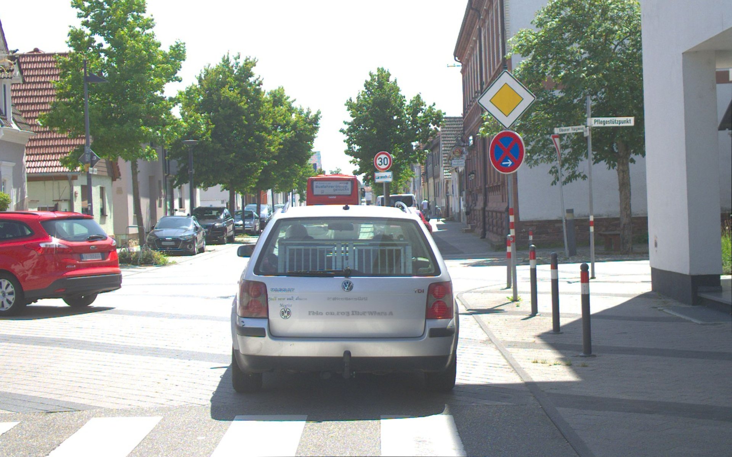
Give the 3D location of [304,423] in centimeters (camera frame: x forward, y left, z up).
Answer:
(888, 40, -135)

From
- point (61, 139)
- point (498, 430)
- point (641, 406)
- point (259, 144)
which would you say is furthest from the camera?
point (259, 144)

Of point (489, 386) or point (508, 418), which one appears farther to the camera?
point (489, 386)

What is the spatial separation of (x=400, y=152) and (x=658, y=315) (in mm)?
24524

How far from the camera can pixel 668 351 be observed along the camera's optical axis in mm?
12121

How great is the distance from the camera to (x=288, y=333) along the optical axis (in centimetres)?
902

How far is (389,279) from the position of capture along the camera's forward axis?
909 centimetres

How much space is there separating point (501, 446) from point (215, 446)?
1.77 metres

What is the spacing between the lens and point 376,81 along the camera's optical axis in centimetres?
4195

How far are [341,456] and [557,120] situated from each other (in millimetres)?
25361

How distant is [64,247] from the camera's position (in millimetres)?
17972

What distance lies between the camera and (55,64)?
4965 cm

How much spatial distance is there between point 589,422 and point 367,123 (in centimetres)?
3241

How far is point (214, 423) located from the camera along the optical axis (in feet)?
29.1

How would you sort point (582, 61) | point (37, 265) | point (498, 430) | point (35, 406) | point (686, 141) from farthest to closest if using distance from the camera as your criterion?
point (582, 61) > point (37, 265) > point (686, 141) > point (35, 406) > point (498, 430)

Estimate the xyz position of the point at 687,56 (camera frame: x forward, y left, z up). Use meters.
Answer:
(16.76, -4.16, 2.13)

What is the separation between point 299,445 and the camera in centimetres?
805

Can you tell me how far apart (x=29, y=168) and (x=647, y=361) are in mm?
30869

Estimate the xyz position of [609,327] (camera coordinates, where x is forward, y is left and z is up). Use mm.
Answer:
(14474, -2725, -1142)

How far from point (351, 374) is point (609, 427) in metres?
1.77

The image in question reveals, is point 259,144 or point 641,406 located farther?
point 259,144

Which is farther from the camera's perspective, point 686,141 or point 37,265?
point 37,265

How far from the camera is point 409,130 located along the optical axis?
41.2 meters
